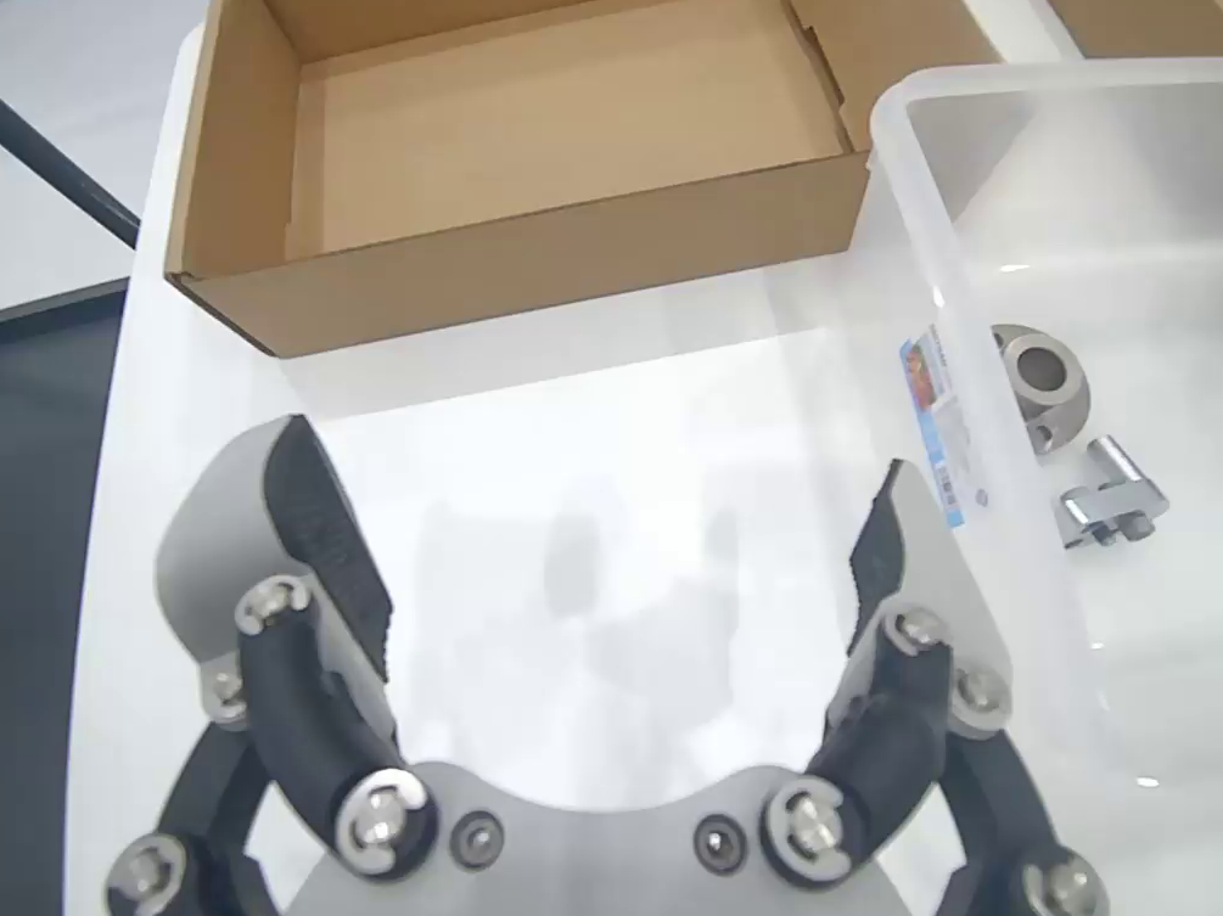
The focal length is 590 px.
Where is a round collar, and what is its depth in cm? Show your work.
Location: (1042, 382)
Edges: (1028, 328), (1070, 442)
Apparent size = sqrt((1070 - 1028)^2 + (442 - 328)^2) = 121 px
Real size: about 4.7 cm
Depth = focal length * real size / apparent size = 590 * 4.7 / 121 = 22.9 cm
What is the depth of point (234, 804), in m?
0.08
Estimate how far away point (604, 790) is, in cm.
19.6
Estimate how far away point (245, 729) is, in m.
0.08
